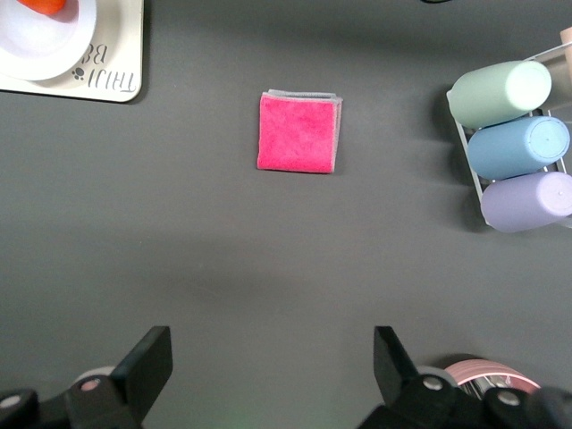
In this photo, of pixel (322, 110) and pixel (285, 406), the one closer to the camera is pixel (322, 110).
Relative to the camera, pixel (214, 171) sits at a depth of 56.3 centimeters.
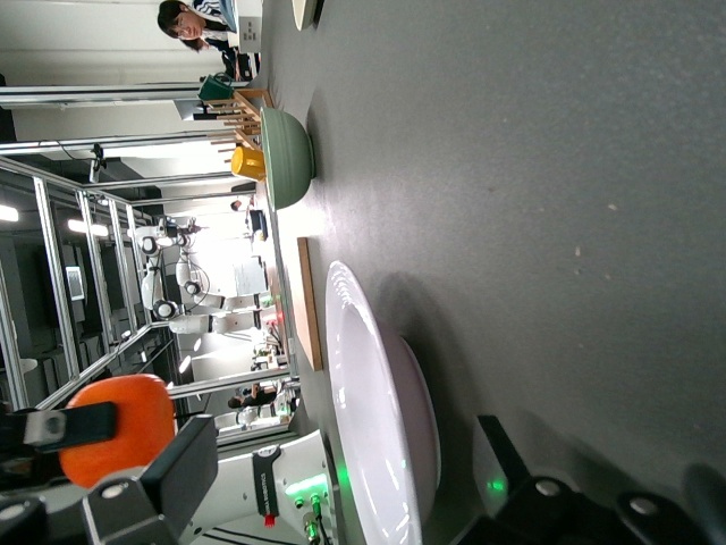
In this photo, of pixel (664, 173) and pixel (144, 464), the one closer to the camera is pixel (664, 173).
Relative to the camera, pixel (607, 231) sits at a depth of 11.3 centimeters.
